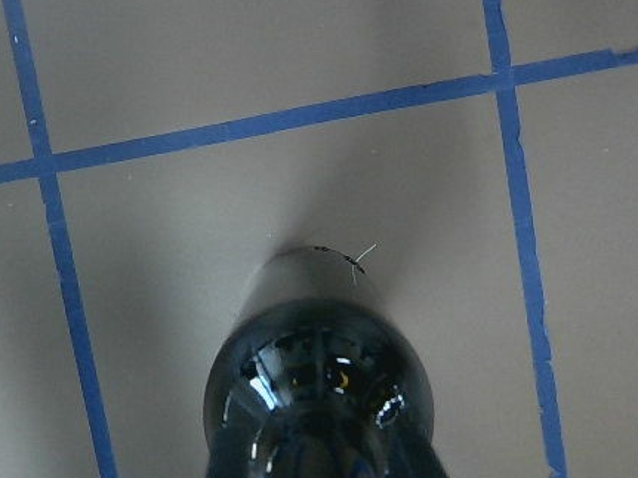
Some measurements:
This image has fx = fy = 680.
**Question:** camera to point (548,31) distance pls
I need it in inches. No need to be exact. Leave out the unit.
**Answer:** 14

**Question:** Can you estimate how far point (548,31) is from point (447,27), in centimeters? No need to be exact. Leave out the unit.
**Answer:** 5

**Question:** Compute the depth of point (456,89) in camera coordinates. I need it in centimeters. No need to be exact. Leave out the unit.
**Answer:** 35

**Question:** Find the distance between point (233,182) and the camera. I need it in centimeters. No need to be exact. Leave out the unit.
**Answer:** 36

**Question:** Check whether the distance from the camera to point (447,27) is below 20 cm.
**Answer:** no

